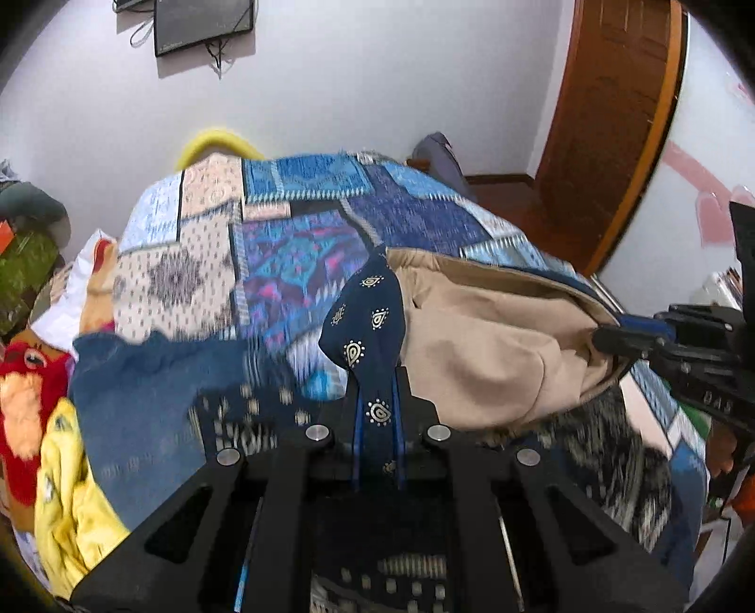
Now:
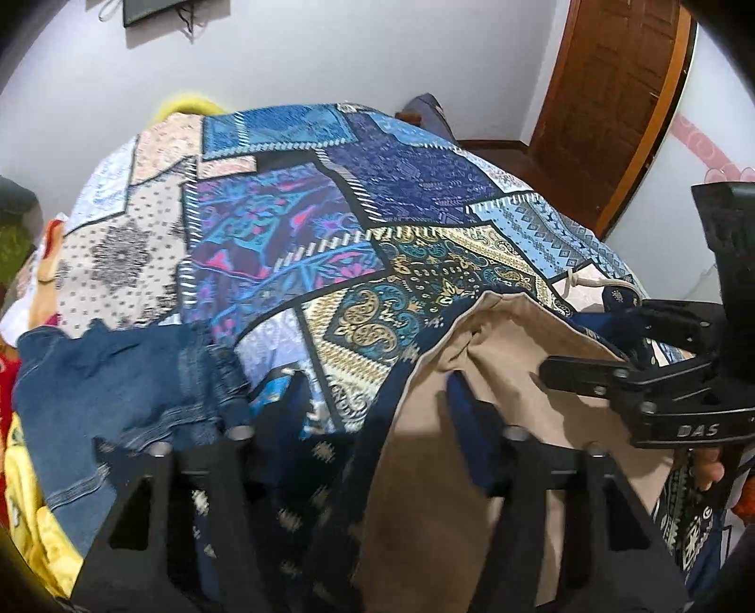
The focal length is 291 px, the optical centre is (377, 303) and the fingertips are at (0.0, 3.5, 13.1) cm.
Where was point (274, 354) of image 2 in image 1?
[317, 361]
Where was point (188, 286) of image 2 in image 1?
[242, 310]
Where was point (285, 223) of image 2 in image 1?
[321, 265]
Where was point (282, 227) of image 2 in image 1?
[319, 268]
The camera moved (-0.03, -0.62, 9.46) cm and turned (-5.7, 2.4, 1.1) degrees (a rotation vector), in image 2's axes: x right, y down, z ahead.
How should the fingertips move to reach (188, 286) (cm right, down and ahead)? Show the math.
Match in image 1: (242, 310)
Lens distortion: too large to triangulate
Estimated depth ≈ 24.5 cm
Right of the camera ≈ -19.0 cm
Down from the camera ≈ -1.7 cm
From the fingertips = (right, down, depth) − fingertips = (-19.0, -1.7, 24.5) − (0.0, 3.5, 13.1) = (-19.0, -5.2, 11.4) cm
Would the fingertips close on that exact spot? no
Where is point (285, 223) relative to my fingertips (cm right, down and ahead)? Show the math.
Match in image 1: (321, 265)
Lens distortion: too large to triangulate
Estimated depth ≈ 25.9 cm
Right of the camera ≈ -8.8 cm
Down from the camera ≈ -7.6 cm
From the fingertips = (right, down, depth) − fingertips = (-8.8, -7.6, 25.9) − (0.0, 3.5, 13.1) = (-8.8, -11.1, 12.8) cm
Would the fingertips close on that exact spot? no
